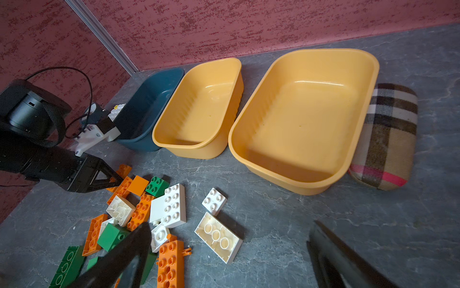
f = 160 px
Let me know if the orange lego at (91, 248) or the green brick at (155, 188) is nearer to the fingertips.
The green brick is the closer one.

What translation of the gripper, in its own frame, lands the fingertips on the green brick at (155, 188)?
In the end effector's own frame, reaching the green brick at (155, 188) takes a move of 14.2 cm left, 13.1 cm down and 18.1 cm forward.

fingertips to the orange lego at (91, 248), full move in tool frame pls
It's 25.9 cm left, 21.9 cm down and 12.4 cm forward.

